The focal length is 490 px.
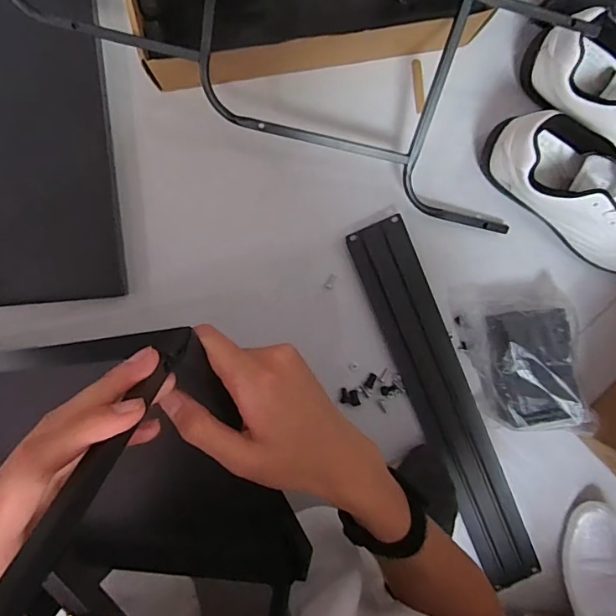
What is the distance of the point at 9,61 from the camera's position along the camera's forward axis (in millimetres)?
549

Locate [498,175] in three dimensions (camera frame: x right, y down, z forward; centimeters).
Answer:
(21.2, -14.7, 54.2)

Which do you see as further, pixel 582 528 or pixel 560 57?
pixel 582 528

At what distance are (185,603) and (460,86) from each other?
2.024ft

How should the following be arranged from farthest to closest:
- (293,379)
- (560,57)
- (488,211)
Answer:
(488,211) > (560,57) > (293,379)

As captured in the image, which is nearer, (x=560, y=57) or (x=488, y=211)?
(x=560, y=57)

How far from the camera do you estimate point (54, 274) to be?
0.597 metres

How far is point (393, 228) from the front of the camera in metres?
0.559

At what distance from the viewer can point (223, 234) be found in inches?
22.61

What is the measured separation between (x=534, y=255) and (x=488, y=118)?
17.5 centimetres

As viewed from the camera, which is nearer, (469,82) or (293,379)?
(293,379)

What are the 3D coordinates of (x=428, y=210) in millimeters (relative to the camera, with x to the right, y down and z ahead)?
(137, -111, 552)

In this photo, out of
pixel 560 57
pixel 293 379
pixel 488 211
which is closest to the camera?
pixel 293 379

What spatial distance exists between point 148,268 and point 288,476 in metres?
0.356

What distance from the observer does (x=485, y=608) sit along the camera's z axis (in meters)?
0.411

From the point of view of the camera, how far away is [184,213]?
0.567m

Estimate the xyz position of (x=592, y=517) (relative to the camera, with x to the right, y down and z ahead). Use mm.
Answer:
(350, 258, 601)

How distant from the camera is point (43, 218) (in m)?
0.585

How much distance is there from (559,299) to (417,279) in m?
0.163

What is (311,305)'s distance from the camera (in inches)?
22.84

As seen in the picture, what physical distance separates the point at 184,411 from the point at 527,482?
2.505ft

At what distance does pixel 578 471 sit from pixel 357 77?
680 millimetres

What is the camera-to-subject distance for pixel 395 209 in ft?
1.864
